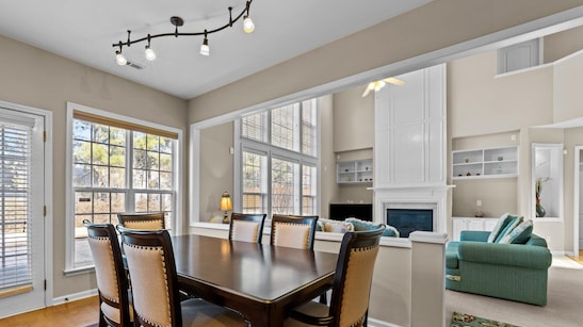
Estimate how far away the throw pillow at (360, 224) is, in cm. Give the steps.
Edge pixels: (345, 221), (379, 228)
Actual size ≈ 41.1 cm
Apparent size = √((379 − 345)² + (228 − 221)²) = 35 px
Focal length ≈ 270 px
Depth = focal length × actual size / apparent size = 270 × 41.1 / 35 = 317.1 cm
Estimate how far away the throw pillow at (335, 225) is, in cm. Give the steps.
Edge pixels: (317, 224), (353, 228)
Actual size ≈ 41.3 cm
Apparent size = √((353 − 317)² + (228 − 224)²) = 36 px
Depth = focal length × actual size / apparent size = 270 × 41.3 / 36 = 309.8 cm
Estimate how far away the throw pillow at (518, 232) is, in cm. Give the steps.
Edge pixels: (502, 243), (530, 220)
Actual size ≈ 44.8 cm
Apparent size = √((530 − 502)² + (243 − 220)²) = 36 px
Depth = focal length × actual size / apparent size = 270 × 44.8 / 36 = 336.0 cm
